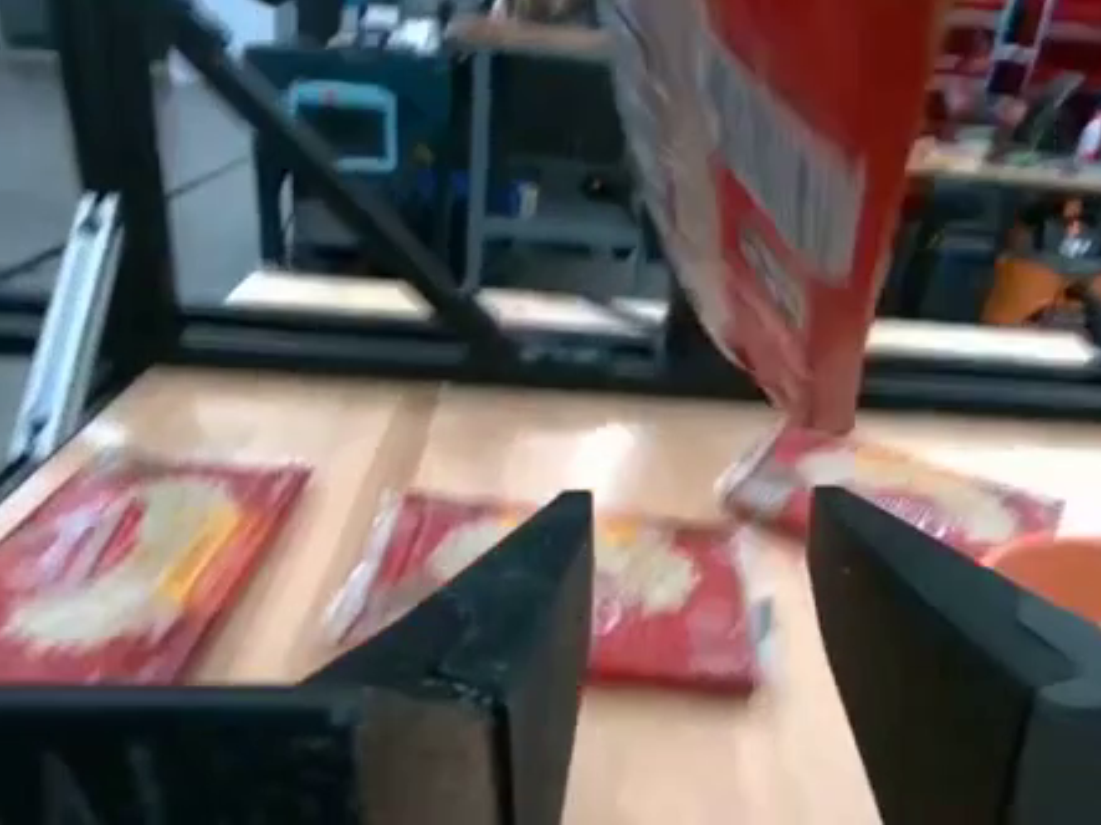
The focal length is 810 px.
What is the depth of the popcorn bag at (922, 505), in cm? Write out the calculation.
Real size ≈ 16.7 cm
Opposite edges: (729, 470), (1054, 529)
Size in the image = √((1054 - 729)² + (529 - 470)²) = 330 px
Distance = focal length × real size / size in the image = 810 × 16.7 / 330 = 41.0 cm
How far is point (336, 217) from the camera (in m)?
0.47
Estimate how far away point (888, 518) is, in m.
0.09
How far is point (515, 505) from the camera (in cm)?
38.7
